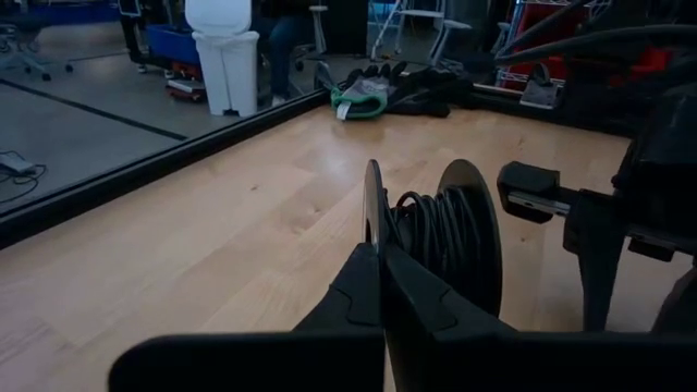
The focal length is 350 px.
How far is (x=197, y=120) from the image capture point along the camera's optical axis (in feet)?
8.861

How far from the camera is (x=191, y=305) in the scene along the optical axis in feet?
0.709

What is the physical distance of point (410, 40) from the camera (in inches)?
190.41

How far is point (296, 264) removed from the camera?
0.253 meters

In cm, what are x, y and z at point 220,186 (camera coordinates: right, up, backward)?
(-12.5, 1.2, -33.8)

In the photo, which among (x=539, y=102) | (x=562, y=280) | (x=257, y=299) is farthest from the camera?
(x=539, y=102)

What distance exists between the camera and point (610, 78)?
0.503 meters

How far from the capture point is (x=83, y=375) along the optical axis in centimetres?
17.5

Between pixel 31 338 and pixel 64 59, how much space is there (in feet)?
16.533

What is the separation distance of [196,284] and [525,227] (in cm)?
26.7

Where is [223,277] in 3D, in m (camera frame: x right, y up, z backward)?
(-0.086, -0.053, -0.237)

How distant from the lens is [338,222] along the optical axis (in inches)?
11.76

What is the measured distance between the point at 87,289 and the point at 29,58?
462.6 centimetres

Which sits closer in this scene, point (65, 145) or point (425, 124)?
point (425, 124)

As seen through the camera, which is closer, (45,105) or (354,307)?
(354,307)

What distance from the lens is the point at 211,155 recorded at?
1.296 ft

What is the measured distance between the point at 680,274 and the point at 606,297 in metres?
0.133
